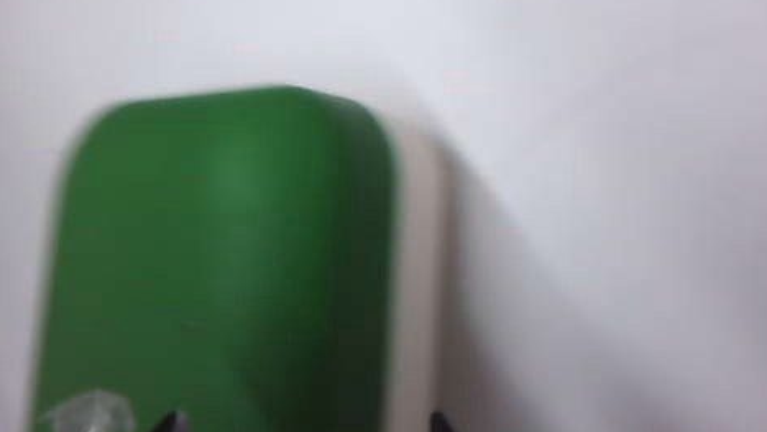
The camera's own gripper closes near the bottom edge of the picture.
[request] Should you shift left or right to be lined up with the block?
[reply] Left
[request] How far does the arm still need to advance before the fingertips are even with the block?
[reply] 4.7 cm
